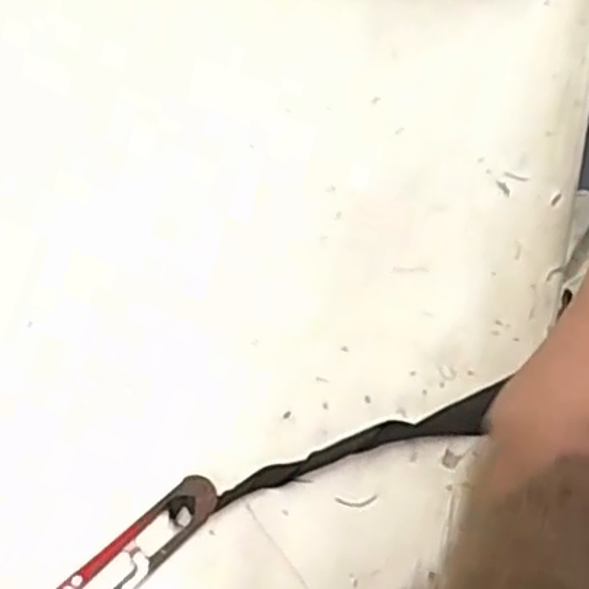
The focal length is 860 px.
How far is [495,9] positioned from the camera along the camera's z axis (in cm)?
44.4

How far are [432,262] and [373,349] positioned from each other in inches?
1.96

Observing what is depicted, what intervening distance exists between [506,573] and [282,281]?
203 mm

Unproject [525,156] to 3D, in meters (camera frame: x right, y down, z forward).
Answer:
(0.108, -0.064, 0.398)

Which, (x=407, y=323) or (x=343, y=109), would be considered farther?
(x=343, y=109)

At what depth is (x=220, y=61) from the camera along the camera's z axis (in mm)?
438

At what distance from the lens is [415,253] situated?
0.38m

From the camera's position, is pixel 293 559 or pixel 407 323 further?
pixel 407 323

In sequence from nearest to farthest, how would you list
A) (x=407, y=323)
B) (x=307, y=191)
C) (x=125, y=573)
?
(x=125, y=573) → (x=407, y=323) → (x=307, y=191)

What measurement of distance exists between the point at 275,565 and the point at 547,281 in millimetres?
166

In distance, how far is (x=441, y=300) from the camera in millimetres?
369

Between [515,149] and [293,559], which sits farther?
[515,149]

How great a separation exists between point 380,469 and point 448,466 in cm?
2.7

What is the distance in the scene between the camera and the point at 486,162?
1.302ft

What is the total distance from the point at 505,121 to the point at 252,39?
13.4 centimetres

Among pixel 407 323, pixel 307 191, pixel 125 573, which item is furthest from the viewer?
pixel 307 191

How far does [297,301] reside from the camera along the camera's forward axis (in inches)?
14.82

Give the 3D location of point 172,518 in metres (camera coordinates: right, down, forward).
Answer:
(-0.046, 0.086, 0.328)

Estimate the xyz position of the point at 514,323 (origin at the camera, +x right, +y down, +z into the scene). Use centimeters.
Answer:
(9.4, 1.3, 36.1)

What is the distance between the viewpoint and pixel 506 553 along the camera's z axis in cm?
20.9

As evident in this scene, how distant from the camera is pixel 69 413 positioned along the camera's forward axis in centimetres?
38.7

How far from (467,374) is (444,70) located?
0.524ft

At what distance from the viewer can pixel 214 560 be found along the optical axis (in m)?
0.32
